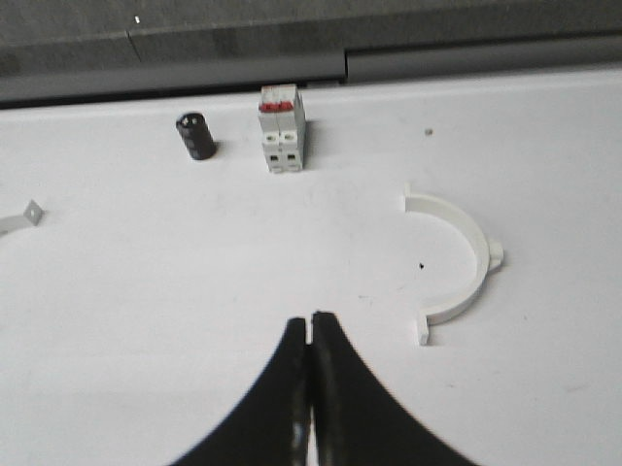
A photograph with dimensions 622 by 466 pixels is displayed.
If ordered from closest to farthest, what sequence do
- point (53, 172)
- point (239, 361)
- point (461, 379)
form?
point (461, 379) → point (239, 361) → point (53, 172)

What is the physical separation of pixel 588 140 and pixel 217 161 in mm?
370

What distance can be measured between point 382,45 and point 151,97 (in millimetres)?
292

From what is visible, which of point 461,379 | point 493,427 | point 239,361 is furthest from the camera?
point 239,361

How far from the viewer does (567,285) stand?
377mm

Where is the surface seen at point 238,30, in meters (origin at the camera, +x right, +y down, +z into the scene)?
(-0.072, -0.198, 0.498)

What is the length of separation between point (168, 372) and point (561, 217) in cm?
35.0

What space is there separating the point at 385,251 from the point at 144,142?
308 millimetres

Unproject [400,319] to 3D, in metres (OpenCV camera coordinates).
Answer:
(0.073, 0.077, 0.377)

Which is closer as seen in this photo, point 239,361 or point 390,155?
point 239,361

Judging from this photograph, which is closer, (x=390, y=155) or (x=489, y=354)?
(x=489, y=354)

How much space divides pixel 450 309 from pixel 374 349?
0.065m

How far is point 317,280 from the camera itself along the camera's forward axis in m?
0.408

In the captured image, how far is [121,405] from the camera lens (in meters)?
0.364

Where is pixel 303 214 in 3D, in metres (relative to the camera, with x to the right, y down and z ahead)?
(-0.004, -0.007, 0.453)

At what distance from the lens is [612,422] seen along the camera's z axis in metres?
0.314

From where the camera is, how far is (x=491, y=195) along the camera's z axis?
0.439m

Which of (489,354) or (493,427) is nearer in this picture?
(493,427)

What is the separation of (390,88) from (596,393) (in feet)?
1.194

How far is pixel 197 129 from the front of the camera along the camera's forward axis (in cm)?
48.6

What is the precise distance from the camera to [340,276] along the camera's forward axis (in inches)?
16.04

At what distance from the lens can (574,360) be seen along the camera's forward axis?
0.341 m

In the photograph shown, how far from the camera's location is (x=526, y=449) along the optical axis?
1.023ft
